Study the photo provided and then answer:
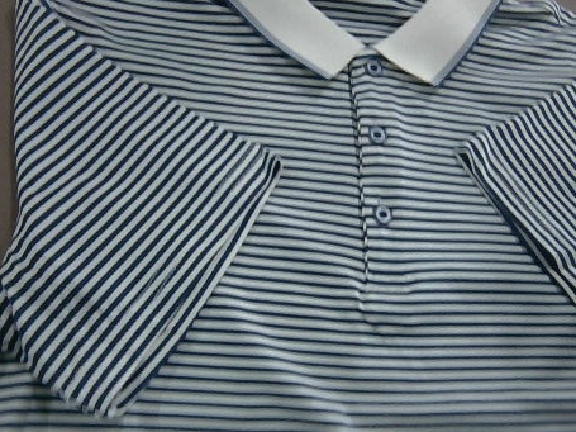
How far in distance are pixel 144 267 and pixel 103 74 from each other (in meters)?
0.117

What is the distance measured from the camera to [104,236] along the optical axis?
30.8 cm

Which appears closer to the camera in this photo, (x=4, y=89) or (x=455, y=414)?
(x=455, y=414)

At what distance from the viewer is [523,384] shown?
0.317 metres

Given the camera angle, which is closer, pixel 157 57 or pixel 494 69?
pixel 157 57

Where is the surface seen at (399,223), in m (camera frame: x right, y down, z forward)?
(0.065, 0.004, 0.341)

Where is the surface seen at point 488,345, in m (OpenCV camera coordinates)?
(0.111, 0.072, 0.324)

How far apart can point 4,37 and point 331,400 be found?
0.273 meters

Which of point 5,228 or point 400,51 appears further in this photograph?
point 400,51

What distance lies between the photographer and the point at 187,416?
287mm

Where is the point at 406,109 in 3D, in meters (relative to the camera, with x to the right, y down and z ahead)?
(0.075, -0.067, 0.371)

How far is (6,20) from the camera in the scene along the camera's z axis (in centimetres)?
34.4

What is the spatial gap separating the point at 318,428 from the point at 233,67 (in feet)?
0.698

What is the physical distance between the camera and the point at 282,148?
1.137 ft

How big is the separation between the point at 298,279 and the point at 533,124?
0.189 m

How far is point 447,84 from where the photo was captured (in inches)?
15.09

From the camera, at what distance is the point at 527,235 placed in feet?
1.151

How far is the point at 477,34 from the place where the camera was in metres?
0.388

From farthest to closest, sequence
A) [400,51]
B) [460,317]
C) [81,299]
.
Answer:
[400,51]
[460,317]
[81,299]

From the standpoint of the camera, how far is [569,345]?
1.085ft

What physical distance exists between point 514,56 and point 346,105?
0.130 m

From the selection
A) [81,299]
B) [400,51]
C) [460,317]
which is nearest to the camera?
[81,299]
